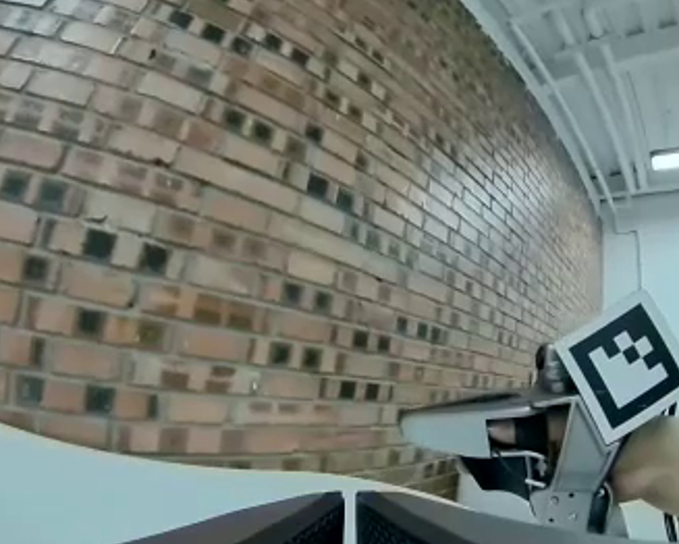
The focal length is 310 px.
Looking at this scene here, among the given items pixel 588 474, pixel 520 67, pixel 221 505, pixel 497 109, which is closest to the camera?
pixel 588 474

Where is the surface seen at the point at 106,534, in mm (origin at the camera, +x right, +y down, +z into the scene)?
(-344, 368, 288)

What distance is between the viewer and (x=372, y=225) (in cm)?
74.1

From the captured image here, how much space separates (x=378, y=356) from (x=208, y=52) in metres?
0.744

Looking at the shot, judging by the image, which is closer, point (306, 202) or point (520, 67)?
point (306, 202)

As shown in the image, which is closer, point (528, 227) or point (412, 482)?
point (412, 482)

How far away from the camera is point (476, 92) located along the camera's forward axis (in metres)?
1.159

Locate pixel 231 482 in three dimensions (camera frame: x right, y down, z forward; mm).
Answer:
(-181, 344, 426)

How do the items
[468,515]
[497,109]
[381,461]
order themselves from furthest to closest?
1. [497,109]
2. [381,461]
3. [468,515]

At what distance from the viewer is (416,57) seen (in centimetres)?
93.1

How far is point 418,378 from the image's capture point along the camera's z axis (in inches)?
31.32

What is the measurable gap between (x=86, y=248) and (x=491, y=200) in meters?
1.209

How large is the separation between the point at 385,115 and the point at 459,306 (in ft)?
1.941

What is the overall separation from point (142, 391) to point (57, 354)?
0.471ft

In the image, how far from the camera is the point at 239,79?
57.3cm

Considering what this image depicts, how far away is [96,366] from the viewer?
38.6cm

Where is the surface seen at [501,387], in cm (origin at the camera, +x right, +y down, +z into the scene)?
(63.8, 43.3, 108.4)

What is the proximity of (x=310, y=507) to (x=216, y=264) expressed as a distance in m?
0.489

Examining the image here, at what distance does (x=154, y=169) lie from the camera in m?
0.471

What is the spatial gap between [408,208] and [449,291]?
11.05 inches

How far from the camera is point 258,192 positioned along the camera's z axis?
577 mm

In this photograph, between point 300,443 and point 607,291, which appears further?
point 607,291

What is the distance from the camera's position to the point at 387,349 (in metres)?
0.734
